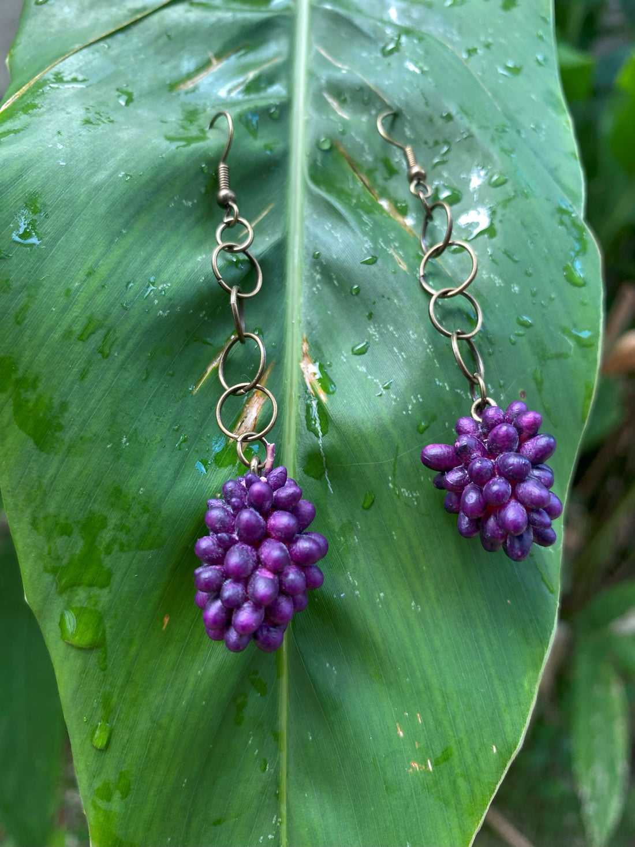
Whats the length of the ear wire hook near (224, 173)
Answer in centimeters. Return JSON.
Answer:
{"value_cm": 2.1}
